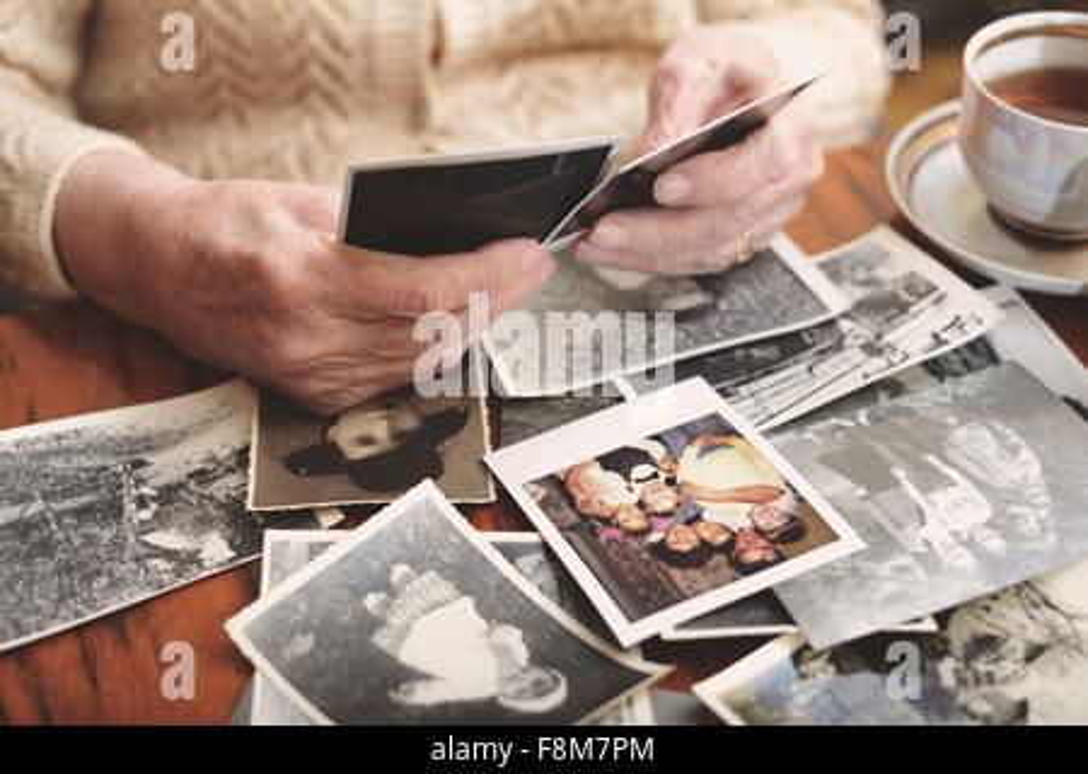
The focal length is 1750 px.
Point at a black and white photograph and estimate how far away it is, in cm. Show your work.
Location: (426, 632)
Endpoints: (233, 617), (663, 671)
Size in pixels = √((663 - 233)² + (671 - 617)²) = 433 px
Real size ≈ 12.5 cm
Depth = focal length × real size / size in pixels = 1750 × 12.5 / 433 = 50.5 cm
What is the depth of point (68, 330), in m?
0.607
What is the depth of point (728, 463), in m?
0.551
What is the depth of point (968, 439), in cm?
56.0
